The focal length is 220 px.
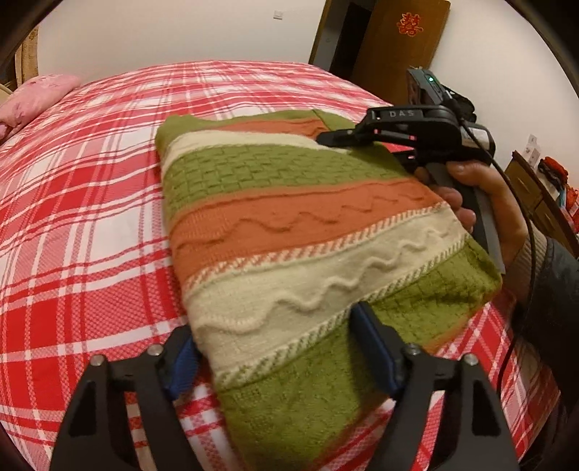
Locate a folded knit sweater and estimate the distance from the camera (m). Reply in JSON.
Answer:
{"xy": [290, 217], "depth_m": 0.106}

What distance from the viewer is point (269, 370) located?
0.08 m

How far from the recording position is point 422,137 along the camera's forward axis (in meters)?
0.14

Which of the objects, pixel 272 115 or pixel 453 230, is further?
pixel 272 115

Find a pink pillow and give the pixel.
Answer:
(36,98)

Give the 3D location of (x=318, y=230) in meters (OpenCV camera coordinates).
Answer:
(0.017, -0.008, 0.107)

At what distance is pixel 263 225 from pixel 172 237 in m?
0.05

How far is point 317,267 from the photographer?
0.10m

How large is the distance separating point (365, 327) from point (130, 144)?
0.29m

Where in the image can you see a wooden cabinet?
(543, 192)

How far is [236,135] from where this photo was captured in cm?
14.9

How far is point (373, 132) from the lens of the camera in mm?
161

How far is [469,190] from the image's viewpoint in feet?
0.46

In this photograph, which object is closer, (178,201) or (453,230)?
(178,201)

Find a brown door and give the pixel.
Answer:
(398, 47)

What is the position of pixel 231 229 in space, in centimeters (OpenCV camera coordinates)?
(-2.3, -0.7, 9.5)

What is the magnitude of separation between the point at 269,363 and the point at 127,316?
8.5 cm

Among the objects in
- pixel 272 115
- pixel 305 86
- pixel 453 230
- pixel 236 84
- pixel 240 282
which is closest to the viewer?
pixel 240 282

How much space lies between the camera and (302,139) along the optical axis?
17.7 cm

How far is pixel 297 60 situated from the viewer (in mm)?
1583

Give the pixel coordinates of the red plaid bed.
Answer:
[80, 203]

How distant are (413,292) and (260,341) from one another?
9.5 cm
